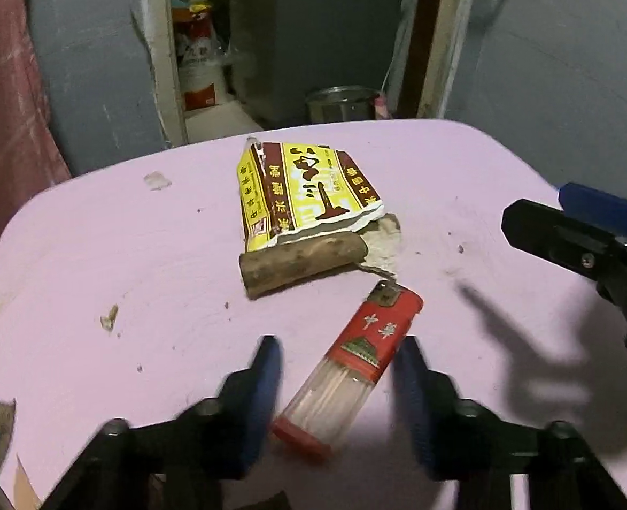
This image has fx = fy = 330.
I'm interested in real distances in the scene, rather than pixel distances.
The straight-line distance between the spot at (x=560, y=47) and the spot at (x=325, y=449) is 91.4 cm.
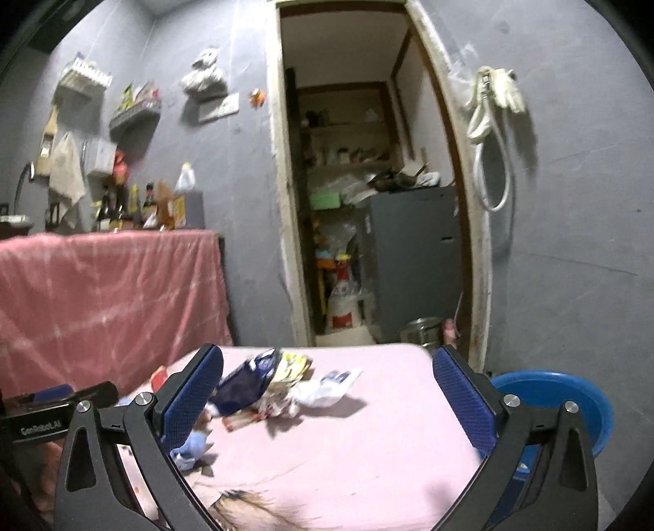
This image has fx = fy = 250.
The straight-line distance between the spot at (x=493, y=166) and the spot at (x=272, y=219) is 84.5 cm.
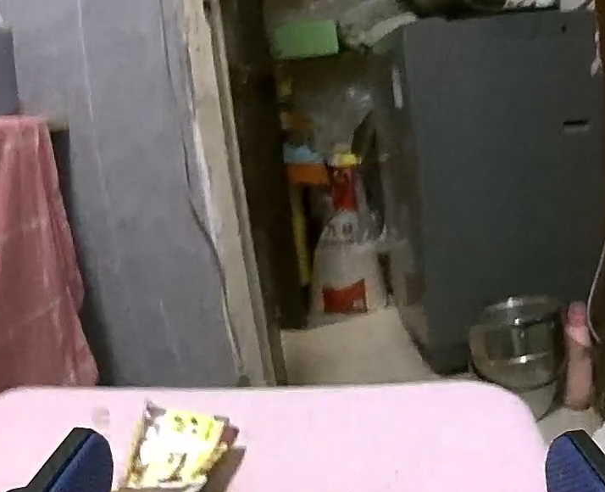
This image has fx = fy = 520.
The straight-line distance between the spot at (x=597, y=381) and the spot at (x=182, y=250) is 87.7 cm.
